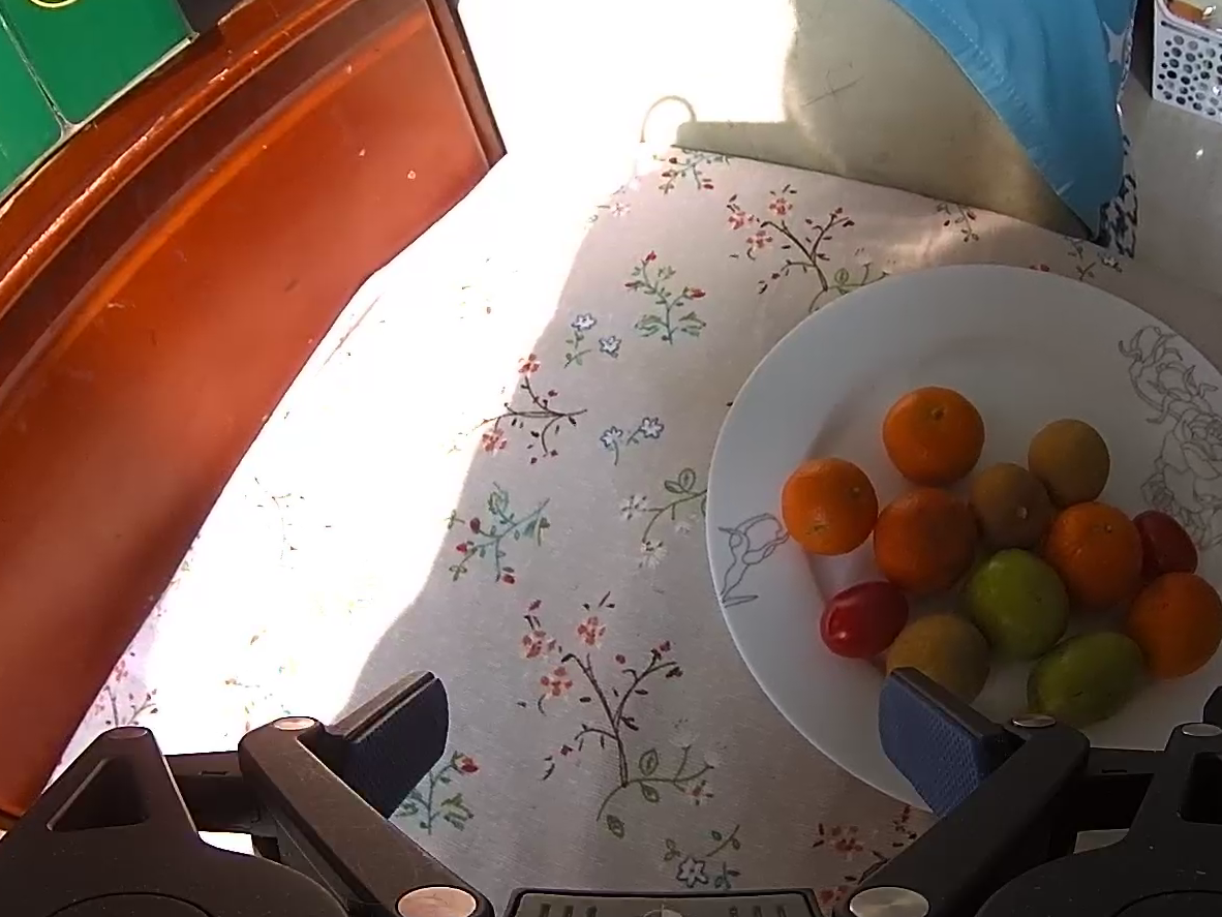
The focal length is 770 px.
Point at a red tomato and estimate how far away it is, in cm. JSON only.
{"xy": [861, 618], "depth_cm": 20.9}
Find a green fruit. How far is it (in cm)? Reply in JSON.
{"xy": [1016, 600], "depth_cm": 19.6}
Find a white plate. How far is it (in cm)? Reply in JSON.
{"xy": [1034, 347], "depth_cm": 26.1}
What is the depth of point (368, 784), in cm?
10.7
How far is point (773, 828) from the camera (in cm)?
20.5
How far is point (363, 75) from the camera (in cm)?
30.1
